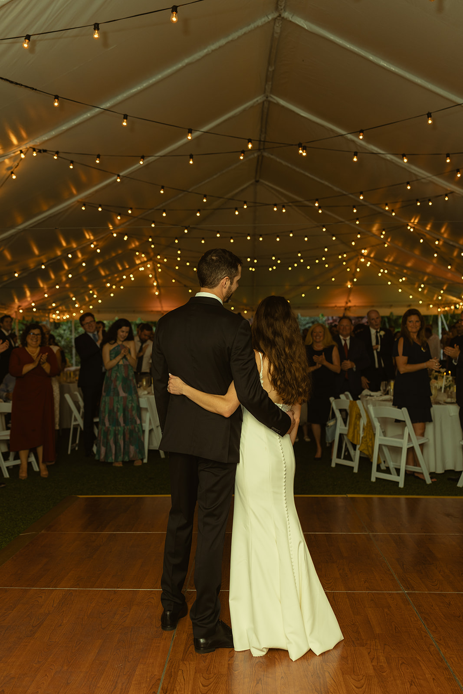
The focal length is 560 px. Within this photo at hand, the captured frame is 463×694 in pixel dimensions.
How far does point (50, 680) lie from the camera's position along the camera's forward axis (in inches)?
80.4

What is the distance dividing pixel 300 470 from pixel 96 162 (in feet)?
15.8

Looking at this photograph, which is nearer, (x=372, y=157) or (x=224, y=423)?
(x=224, y=423)

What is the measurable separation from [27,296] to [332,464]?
885 cm

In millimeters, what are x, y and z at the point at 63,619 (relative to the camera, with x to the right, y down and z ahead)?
(-756, 1226, 2498)

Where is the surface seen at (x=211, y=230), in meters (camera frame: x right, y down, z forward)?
(-0.44, -2.54, 12.13)

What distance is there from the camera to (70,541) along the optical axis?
350 cm

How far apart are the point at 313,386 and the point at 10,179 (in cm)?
437

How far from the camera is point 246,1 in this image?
564 cm

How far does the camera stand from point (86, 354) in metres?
6.68

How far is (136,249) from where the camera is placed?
12734 millimetres

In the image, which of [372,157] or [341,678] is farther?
[372,157]

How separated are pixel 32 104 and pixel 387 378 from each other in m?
5.27

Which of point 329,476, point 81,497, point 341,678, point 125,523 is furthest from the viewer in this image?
point 329,476

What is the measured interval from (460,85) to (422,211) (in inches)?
138

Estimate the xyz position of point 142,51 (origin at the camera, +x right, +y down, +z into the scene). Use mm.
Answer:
(-902, -2982, 5598)

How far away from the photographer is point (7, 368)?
6.66 m

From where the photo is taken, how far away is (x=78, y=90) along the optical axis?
5719 mm

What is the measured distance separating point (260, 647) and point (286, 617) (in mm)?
158

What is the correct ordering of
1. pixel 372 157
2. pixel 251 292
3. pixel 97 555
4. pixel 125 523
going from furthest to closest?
pixel 251 292, pixel 372 157, pixel 125 523, pixel 97 555

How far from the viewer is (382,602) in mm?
2617

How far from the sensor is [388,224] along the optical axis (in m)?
10.5

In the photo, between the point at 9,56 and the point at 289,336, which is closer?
the point at 289,336
